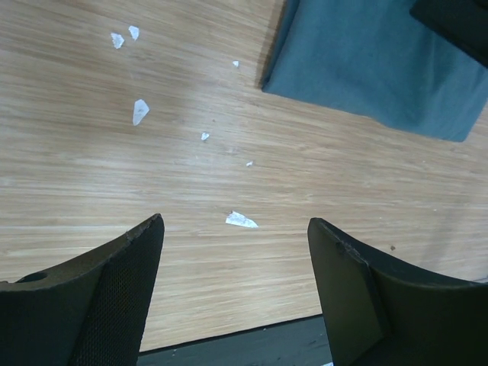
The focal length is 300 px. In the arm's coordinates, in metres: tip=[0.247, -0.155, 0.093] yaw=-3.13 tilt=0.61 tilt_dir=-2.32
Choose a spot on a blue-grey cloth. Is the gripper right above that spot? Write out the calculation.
Blue-grey cloth: pixel (354, 56)
Where the gripper would land: (188, 164)
Gap right in the image ≈ 0.132 m
Gap up in the image ≈ 0.070 m
Image right, in the arm's axes = (cos(yaw), sin(yaw)) = (cos(-3.13), sin(-3.13)) = (-1.000, -0.012)
Image up, in the arm's axes = (-sin(yaw), cos(yaw)) = (0.012, -1.000)
Move = gap right × image right + gap up × image up = 0.132 × (-1.000, -0.012) + 0.070 × (0.012, -1.000) = (-0.131, -0.072) m
Goal = tip + move = (0.247, -0.155) + (-0.131, -0.072) = (0.116, -0.227) m
Length of the move = √((-0.131)² + (-0.072)²) = 0.149 m
Lined up (within 0.02 m)? 0.149 ≥ 0.02, so no
